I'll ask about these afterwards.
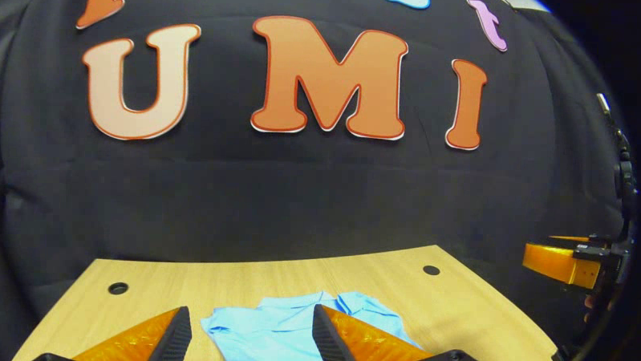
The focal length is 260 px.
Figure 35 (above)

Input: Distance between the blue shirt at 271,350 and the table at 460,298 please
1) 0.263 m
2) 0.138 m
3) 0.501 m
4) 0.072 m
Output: 3)
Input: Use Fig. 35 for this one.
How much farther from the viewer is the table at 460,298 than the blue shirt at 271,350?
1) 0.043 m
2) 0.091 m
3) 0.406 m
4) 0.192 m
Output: 4)
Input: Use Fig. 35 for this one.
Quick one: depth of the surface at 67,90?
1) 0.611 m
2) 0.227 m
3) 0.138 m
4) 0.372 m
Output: 4)
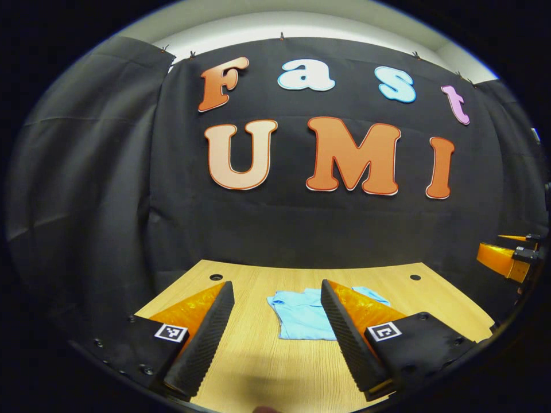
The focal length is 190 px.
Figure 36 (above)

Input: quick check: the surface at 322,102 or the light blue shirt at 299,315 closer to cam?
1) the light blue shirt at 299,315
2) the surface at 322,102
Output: 1)
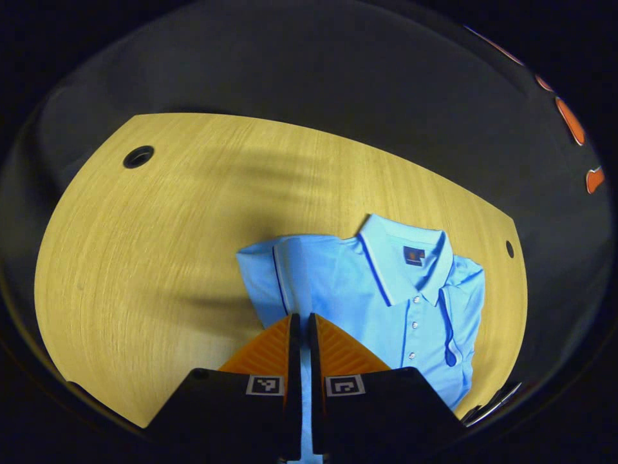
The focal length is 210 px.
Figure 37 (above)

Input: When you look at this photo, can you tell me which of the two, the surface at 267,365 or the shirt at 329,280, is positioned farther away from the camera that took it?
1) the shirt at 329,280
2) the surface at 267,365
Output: 1)
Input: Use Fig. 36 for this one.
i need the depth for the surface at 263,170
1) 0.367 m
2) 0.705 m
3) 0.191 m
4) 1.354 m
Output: 2)
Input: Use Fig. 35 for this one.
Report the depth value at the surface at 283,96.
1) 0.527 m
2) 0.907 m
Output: 1)
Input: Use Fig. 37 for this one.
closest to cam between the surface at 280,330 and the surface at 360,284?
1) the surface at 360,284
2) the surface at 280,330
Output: 2)
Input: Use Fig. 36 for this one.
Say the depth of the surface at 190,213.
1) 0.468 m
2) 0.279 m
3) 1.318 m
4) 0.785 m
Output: 4)
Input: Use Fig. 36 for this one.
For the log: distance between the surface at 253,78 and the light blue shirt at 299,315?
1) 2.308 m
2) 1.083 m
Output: 2)
